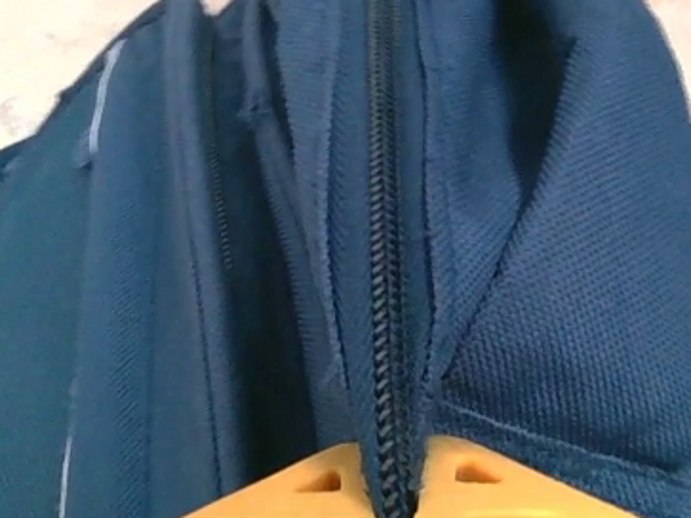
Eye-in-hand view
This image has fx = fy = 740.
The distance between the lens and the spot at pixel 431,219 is 100 mm.
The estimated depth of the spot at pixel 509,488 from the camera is 77 mm.
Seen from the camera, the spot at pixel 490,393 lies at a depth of 97 mm.
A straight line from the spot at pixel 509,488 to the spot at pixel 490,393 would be 21 mm long.
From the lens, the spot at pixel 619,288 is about 103 mm away.
